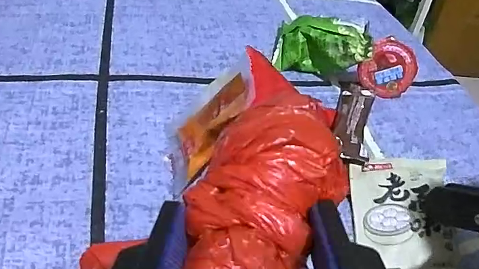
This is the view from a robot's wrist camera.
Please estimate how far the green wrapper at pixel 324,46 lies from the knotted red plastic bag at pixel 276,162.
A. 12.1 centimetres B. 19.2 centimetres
B
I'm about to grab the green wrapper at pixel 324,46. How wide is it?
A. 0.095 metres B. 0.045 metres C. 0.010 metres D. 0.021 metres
B
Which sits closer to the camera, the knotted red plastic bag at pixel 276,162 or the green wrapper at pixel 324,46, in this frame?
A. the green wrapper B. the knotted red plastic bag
B
